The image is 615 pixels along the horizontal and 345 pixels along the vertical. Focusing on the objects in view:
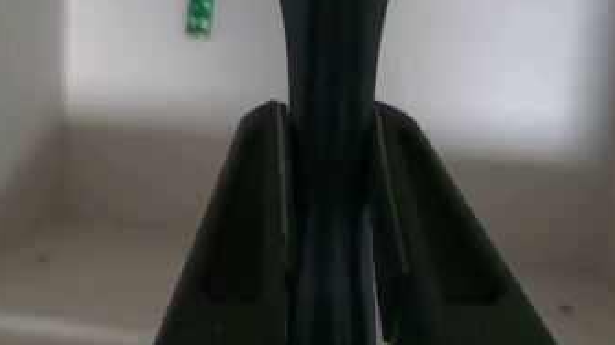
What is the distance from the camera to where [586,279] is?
1.193ft

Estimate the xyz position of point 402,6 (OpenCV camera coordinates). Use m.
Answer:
(0.056, -0.098, 0.351)

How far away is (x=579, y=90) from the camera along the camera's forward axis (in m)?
0.356

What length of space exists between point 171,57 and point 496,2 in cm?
19.6

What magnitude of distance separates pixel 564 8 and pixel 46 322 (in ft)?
1.053

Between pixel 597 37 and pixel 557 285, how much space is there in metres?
0.145

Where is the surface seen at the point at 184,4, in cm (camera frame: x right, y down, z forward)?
(-7.4, -10.0, 34.9)

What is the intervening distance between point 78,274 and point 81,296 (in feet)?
0.073

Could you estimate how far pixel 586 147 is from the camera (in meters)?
0.363

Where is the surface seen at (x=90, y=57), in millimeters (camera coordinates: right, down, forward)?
(-134, -71, 360)

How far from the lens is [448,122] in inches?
14.27

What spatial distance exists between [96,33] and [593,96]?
0.983 feet

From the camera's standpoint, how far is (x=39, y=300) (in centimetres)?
28.0

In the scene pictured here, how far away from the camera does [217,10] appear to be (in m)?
0.348

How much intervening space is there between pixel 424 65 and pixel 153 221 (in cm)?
19.6

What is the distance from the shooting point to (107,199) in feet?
1.245

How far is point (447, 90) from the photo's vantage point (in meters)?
0.360

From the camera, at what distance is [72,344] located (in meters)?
0.254
